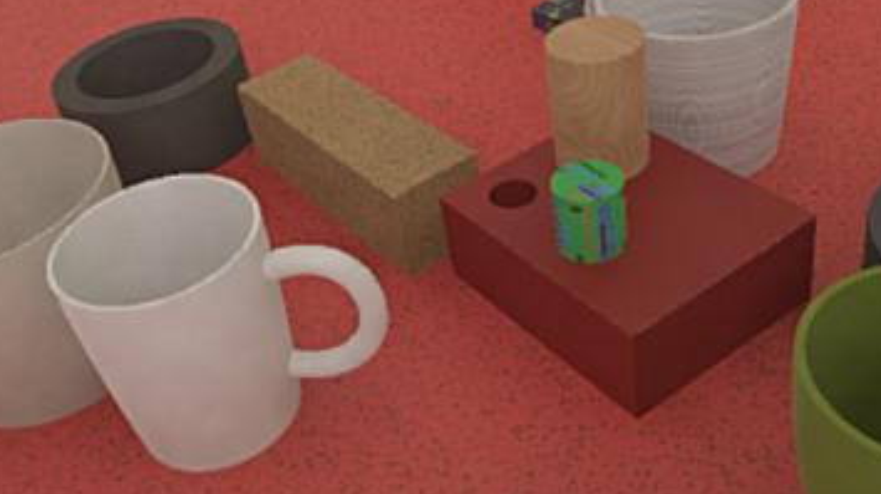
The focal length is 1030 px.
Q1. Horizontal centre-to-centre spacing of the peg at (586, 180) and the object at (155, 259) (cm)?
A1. 15.2

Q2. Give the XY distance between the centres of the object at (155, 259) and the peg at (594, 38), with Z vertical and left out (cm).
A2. 17.9

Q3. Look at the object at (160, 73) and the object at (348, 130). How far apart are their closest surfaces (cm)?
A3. 1.4

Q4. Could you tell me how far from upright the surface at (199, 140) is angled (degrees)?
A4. 0

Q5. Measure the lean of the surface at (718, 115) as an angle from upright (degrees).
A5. 4

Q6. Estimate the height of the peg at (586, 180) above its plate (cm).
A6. 2.8

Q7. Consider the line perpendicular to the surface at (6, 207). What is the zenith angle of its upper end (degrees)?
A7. 85

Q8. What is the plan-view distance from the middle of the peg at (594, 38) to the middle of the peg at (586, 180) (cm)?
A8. 5.4

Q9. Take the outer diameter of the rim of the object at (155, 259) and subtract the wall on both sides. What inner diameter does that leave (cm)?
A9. 7.1

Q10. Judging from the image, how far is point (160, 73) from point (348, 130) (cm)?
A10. 18.2

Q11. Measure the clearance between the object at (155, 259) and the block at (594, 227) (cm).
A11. 5.4

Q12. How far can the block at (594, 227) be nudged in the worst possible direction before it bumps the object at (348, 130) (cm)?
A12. 1.0

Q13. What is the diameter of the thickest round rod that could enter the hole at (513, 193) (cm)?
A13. 2.0

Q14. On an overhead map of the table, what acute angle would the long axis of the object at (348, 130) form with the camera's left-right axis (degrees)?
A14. 53

